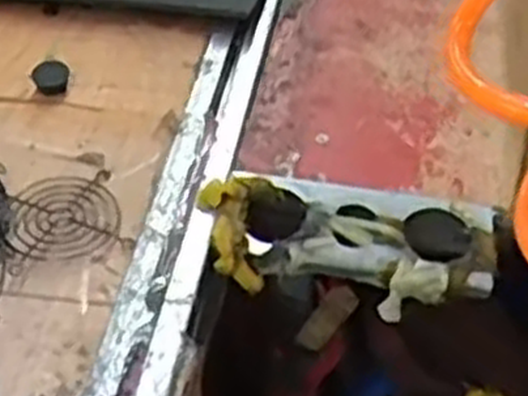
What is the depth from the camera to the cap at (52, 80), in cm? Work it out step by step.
Edge pixels: (30, 76), (70, 76)
Real span across the view ≈ 2.6 cm
Span in pixels = 70 − 30 = 40 px
Focal length ≈ 940 px
Distance from the camera = focal length × real span ÷ span in pixels = 940 × 2.6 ÷ 40 = 61.1 cm
